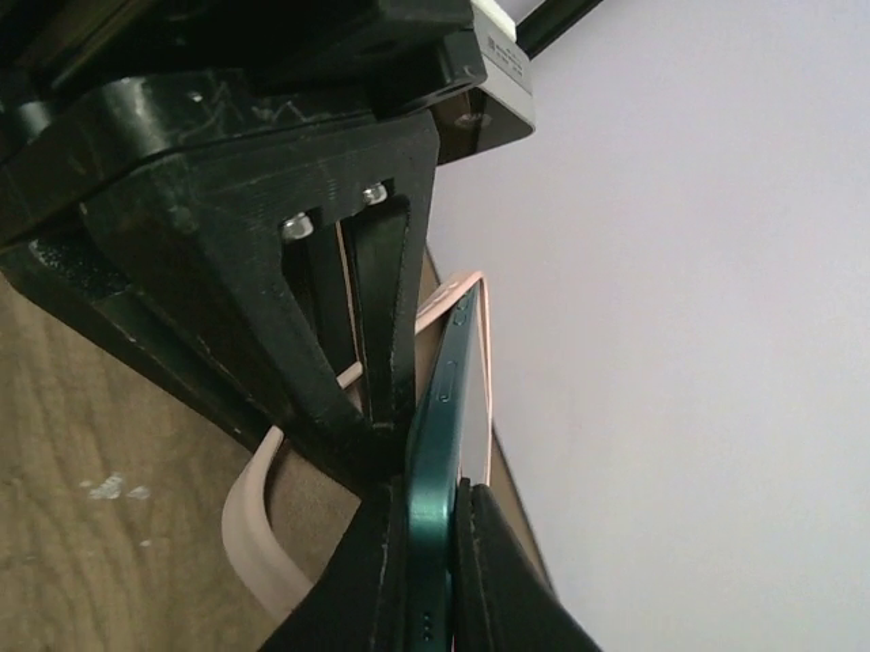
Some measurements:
The gap from the gripper tips to the phone at (451, 433) is around 0.015 meters.
